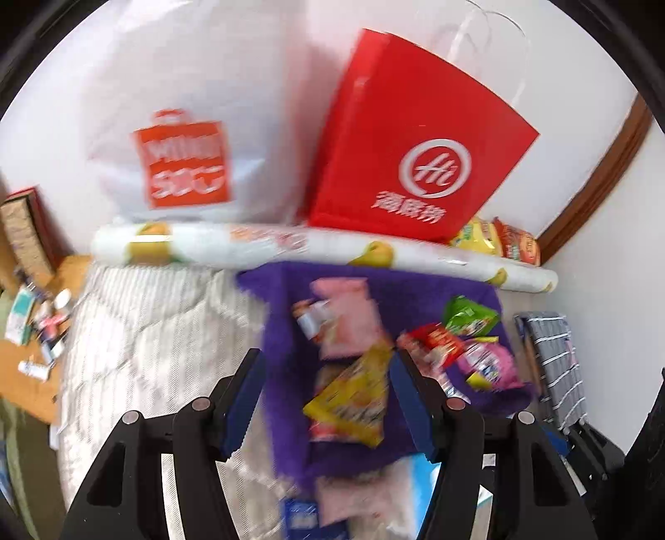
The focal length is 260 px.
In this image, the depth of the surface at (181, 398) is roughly 19.5 cm.
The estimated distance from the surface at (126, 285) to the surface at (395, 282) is 32.8 cm.
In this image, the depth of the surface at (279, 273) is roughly 25.1 cm.
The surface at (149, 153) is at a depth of 16.2 cm.
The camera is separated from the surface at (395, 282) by 31.2 cm.
